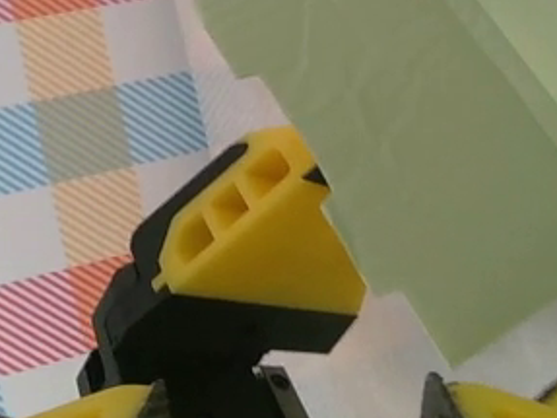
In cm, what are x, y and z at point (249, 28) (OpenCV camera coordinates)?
(-0.6, -3.7, 15.5)

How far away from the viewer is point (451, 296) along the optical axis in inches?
5.53

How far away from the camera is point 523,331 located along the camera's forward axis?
240mm

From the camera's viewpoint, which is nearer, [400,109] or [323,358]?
[400,109]

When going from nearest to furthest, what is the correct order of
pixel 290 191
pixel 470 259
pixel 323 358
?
pixel 470 259, pixel 290 191, pixel 323 358

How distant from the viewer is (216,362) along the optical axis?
0.657ft

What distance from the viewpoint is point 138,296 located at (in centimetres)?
18.4

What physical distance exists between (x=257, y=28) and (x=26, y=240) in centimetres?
67.5

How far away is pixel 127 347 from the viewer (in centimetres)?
18.5

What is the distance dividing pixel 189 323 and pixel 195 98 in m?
0.65

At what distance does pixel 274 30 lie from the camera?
155 millimetres

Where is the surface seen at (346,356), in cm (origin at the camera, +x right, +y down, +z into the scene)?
(3.9, 8.4, 44.7)

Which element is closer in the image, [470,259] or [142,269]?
[470,259]

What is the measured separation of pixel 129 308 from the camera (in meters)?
0.18

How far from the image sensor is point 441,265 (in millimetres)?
142

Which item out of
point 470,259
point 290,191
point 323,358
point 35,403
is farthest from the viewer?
point 35,403

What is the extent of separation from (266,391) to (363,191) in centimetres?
8.7

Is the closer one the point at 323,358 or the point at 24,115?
the point at 323,358

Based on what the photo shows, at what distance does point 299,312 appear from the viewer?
19.9 centimetres

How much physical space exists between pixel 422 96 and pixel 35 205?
2.260ft

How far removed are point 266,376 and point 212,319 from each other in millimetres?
36

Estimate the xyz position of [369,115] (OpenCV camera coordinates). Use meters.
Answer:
(0.018, -0.018, 0.149)

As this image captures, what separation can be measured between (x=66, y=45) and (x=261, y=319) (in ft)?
2.19
